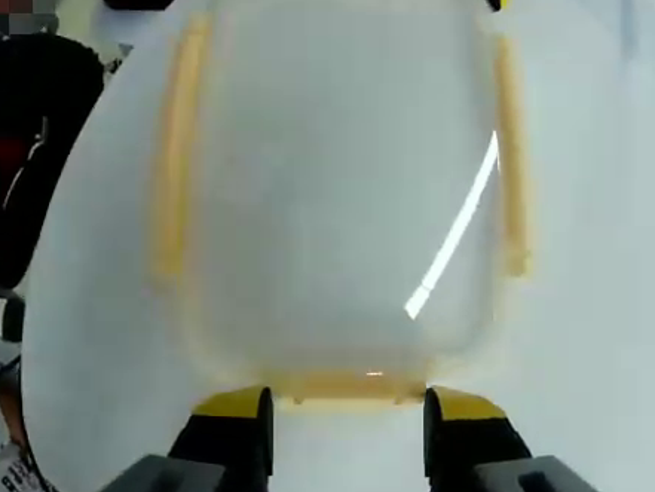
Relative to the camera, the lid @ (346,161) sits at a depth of 5 inches.
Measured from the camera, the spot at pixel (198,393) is 6 inches away.
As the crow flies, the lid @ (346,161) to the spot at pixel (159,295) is 4 inches.
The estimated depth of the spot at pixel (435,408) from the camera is 4 inches.
